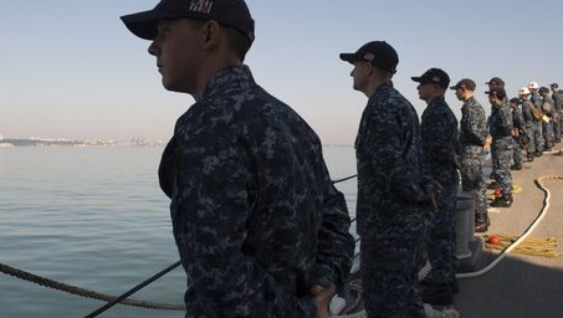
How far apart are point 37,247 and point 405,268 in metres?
15.1

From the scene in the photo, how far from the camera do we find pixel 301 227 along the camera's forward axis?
1575mm

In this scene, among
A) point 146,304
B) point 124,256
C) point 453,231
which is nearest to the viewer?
point 146,304

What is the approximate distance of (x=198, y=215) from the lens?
1336 millimetres

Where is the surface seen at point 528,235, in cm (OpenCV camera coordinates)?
(332, 103, 769)

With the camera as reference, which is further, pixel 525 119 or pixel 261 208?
pixel 525 119

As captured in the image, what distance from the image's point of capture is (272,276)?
1550 millimetres

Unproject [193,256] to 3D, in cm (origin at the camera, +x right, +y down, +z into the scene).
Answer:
(-21, 24, 135)

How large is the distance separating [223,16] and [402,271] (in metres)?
2.20

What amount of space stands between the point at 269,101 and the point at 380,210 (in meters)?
1.95

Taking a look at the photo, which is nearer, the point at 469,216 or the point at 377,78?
the point at 377,78

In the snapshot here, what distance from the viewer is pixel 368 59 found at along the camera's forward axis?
352 cm

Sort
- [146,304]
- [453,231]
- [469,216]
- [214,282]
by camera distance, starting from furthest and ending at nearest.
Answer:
[469,216]
[453,231]
[146,304]
[214,282]

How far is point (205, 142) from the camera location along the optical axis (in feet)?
4.46

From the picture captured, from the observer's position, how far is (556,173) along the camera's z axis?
45.1 ft

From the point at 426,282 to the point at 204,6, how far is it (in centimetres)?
414

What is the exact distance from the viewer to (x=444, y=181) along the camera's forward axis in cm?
501

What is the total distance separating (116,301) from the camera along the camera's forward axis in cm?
246

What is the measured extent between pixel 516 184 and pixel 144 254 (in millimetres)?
9645

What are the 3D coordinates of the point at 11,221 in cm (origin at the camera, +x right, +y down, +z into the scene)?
(-1036, 241, 2123)

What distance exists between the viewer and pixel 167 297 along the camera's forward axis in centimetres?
1101

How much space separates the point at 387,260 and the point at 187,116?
217cm
